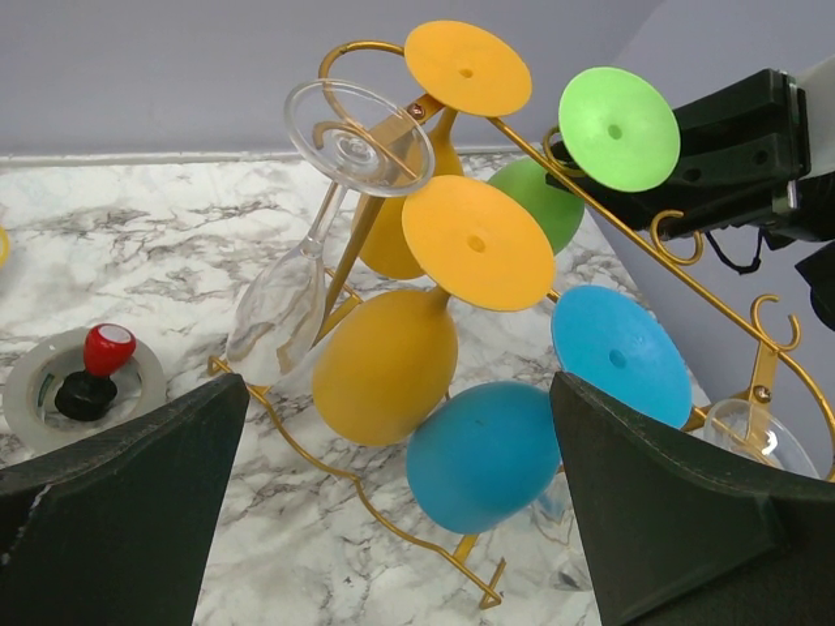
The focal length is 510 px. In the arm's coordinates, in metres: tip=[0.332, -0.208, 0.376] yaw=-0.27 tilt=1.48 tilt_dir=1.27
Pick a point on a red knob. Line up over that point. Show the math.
Red knob: at (108, 344)
Spot straight below the gripper: (250, 566)
Gap right in the picture ≈ -0.141 m
Gap up in the picture ≈ 0.136 m
Picture right, in the arm's axes = (cos(yaw), sin(yaw)) = (cos(-0.27), sin(-0.27)) = (0.964, -0.267)
Picture up, in the arm's axes = (-sin(yaw), cos(yaw)) = (0.267, 0.964)
Move = gap right × picture right + gap up × picture up = -0.141 × (0.964, -0.267) + 0.136 × (0.267, 0.964) = (-0.100, 0.169) m
Goal = tip + move = (0.332, -0.208) + (-0.100, 0.169) = (0.232, -0.039) m
Length of the move = √((-0.100)² + 0.169²) = 0.196 m
Lined up already (within 0.02 m)? 0.196 ≥ 0.02, so no
